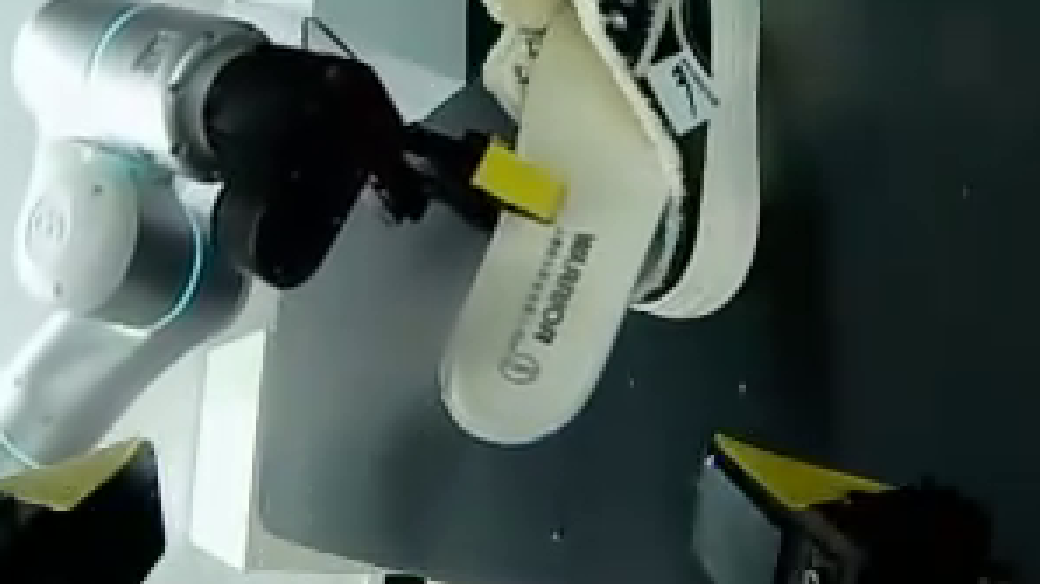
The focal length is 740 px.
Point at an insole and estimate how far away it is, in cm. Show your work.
Pixel: (537, 333)
Endpoints: (502, 218), (642, 261)
Size in pixels = √((642 − 502)² + (261 − 218)²) = 146 px
Real size ≈ 6.4 cm
Distance from the camera = focal length × real size / size in pixels = 740 × 6.4 / 146 = 32.4 cm
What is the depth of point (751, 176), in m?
0.317
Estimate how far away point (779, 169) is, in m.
0.316
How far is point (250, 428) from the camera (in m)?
1.252
